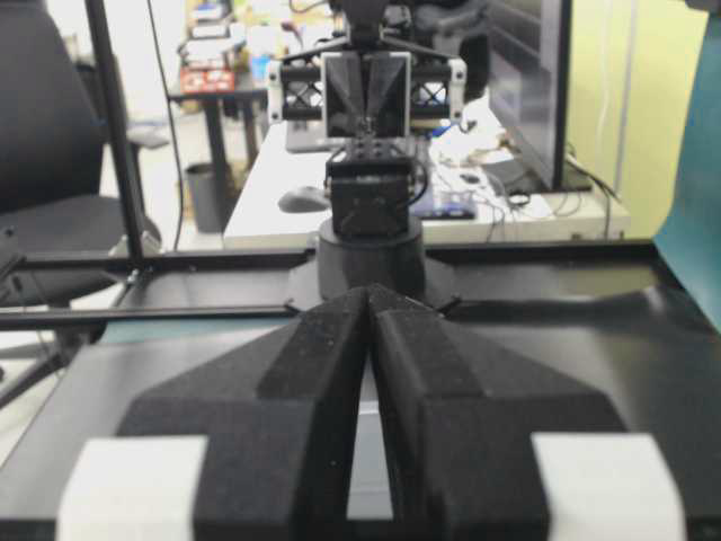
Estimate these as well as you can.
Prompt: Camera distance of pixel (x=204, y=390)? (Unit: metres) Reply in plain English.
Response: The depth is 0.086 meters.

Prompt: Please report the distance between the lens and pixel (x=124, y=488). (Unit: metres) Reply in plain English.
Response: Estimated at 0.070 meters.

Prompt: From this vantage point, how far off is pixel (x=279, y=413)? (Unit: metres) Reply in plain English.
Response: About 0.081 meters.

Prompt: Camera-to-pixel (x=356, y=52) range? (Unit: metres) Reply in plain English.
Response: Its depth is about 0.544 meters.

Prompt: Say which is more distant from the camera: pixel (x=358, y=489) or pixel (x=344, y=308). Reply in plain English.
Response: That's pixel (x=358, y=489).

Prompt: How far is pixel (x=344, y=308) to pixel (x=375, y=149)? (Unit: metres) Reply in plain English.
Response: Just about 0.541 meters.

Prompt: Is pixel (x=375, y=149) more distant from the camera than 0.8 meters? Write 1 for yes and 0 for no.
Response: 0

